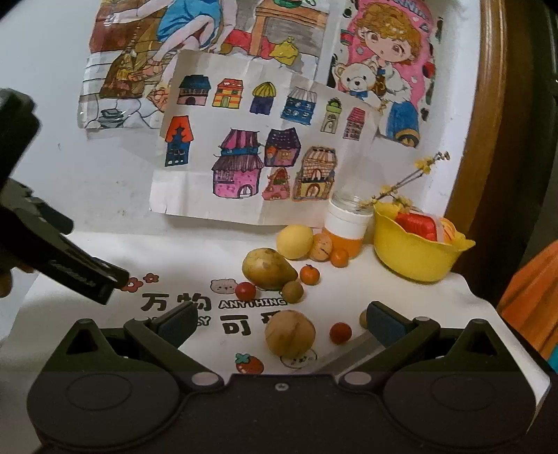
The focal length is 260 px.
Seen from the camera, pixel [323, 118] lies at a depth of 39.5 cm.
The distance from the camera to pixel [395, 326] comes out to 9.4 cm.
In camera coordinates, pixel [407, 307] has a depth of 35.6 cm.
The scene depth at pixel [264, 230] is 45.7 cm.
As the crow flies, pixel [407, 307] to pixel [395, 326] is 30.9 cm.
The vector from pixel [331, 121] to pixel [83, 233] has a length of 45.9 cm.
